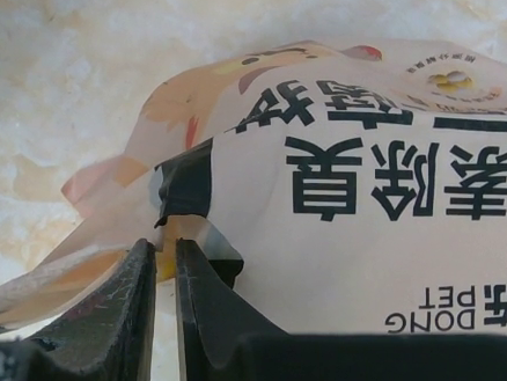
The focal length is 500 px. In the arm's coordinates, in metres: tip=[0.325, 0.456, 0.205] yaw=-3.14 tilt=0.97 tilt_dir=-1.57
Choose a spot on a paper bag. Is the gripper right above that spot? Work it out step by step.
Paper bag: pixel (434, 199)
Going straight down, the gripper lands at: (167, 249)
Gap right in the image ≈ 0.080 m
Gap up in the image ≈ 0.016 m
Image right, in the arm's axes = (cos(yaw), sin(yaw)) = (cos(-3.14), sin(-3.14)) = (-1.000, -0.002)
Image up, in the arm's axes = (-sin(yaw), cos(yaw)) = (0.002, -1.000)
Move = gap right × image right + gap up × image up = 0.080 × (-1.000, -0.002) + 0.016 × (0.002, -1.000) = (-0.080, -0.016) m
Target = tip + move = (0.325, 0.456) + (-0.080, -0.016) = (0.245, 0.440) m
Length of the move = √((-0.080)² + (-0.016)²) = 0.082 m
Lined up (within 0.02 m)? 0.082 ≥ 0.02, so no
